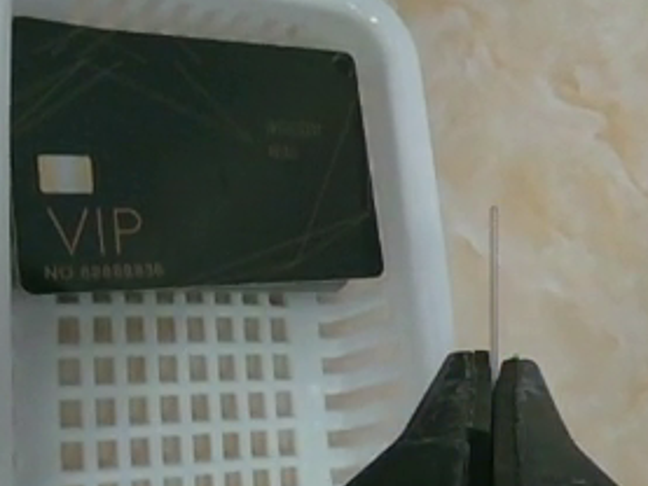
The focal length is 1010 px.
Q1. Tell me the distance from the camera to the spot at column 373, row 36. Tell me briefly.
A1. The spot at column 373, row 36 sits about 26.4 cm away.

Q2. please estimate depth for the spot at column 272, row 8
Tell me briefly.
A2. Approximately 25.7 cm.

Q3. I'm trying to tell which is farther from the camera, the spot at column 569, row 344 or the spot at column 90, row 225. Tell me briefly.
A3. The spot at column 569, row 344 is more distant.

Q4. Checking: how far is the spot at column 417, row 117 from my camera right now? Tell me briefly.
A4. Maybe 26.0 cm.

